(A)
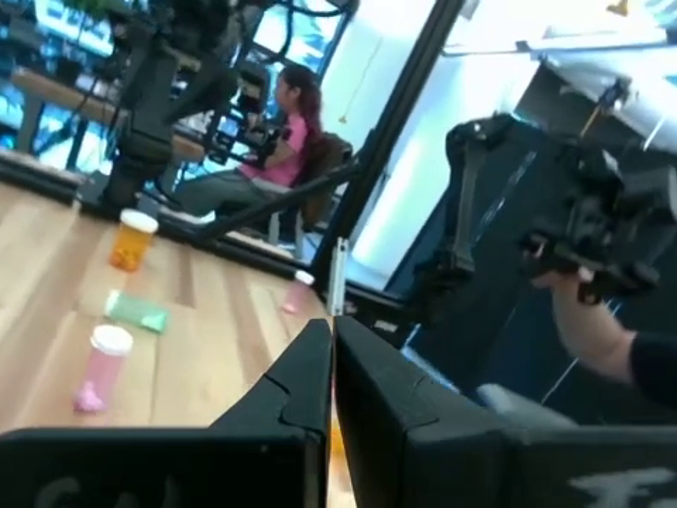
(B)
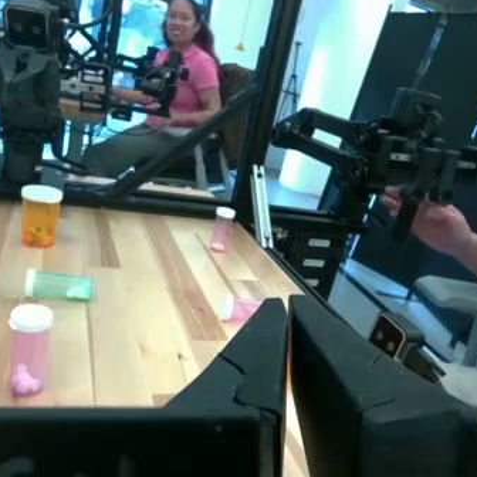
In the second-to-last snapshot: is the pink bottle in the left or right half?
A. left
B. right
A.

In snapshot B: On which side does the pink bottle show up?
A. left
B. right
A.

